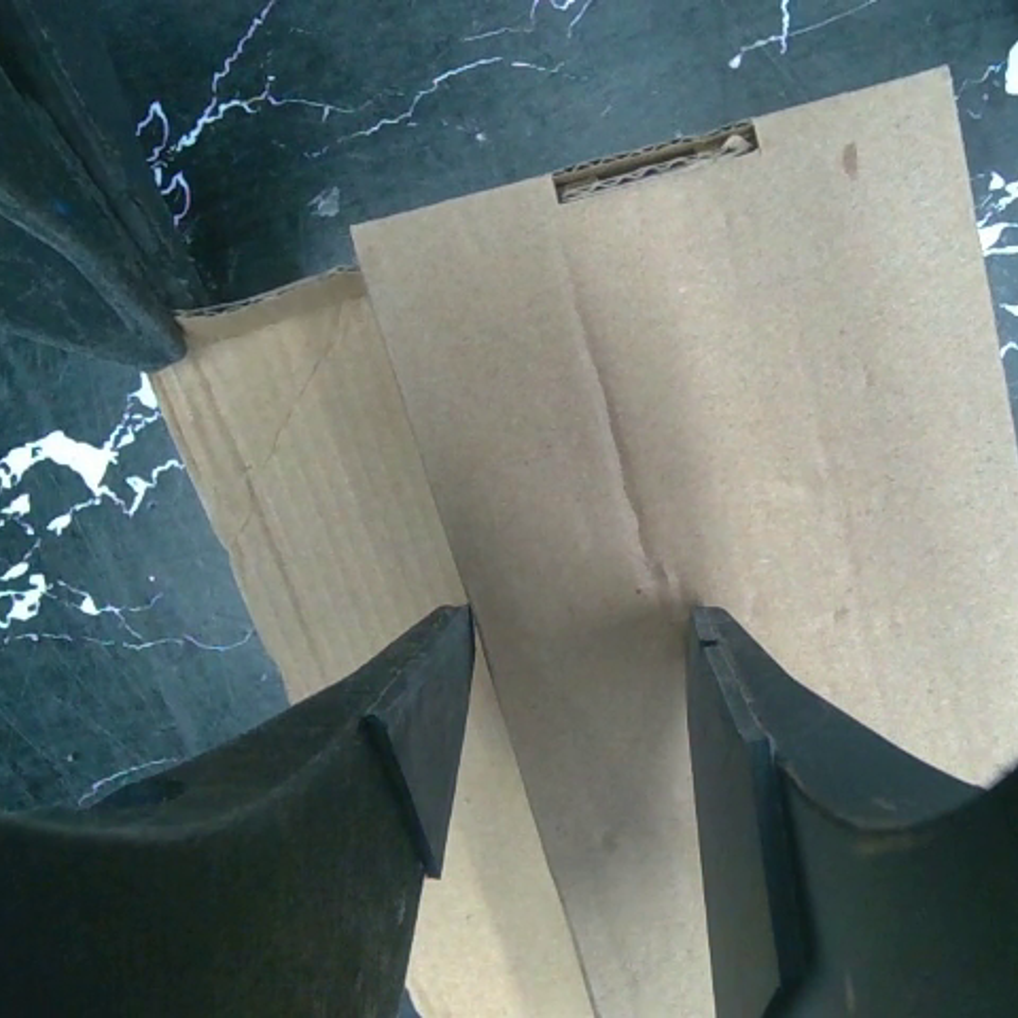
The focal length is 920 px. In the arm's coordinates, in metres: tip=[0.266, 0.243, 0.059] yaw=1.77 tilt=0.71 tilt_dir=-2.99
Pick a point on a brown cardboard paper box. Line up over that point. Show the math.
Brown cardboard paper box: pixel (673, 338)
Going straight down, the gripper lands at: (572, 626)
Gap right in the picture ~ 0.015 m
Gap up in the picture ~ 0.046 m
Picture right, in the arm's axes = (cos(yaw), sin(yaw)) = (cos(1.77), sin(1.77)) = (-0.198, 0.980)
Picture up, in the arm's axes = (-sin(yaw), cos(yaw)) = (-0.980, -0.198)
Move = gap right * picture right + gap up * picture up = 0.015 * (-0.198, 0.980) + 0.046 * (-0.980, -0.198) = (-0.048, 0.006) m
Goal = tip + move = (0.266, 0.243) + (-0.048, 0.006) = (0.218, 0.249) m
Length of the move = sqrt((-0.048)**2 + 0.006**2) = 0.048 m
Lined up already (within 0.02 m)? 0.048 >= 0.02, so no
